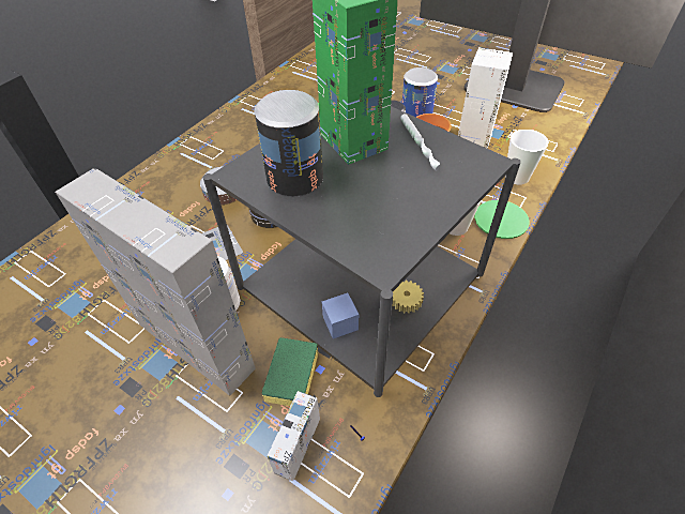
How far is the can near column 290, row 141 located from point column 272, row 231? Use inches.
15.1
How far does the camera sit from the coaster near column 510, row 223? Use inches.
35.6
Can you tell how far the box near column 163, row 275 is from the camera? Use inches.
19.8
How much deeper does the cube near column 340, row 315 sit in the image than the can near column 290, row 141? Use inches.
7.1
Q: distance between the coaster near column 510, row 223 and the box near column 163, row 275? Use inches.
25.6
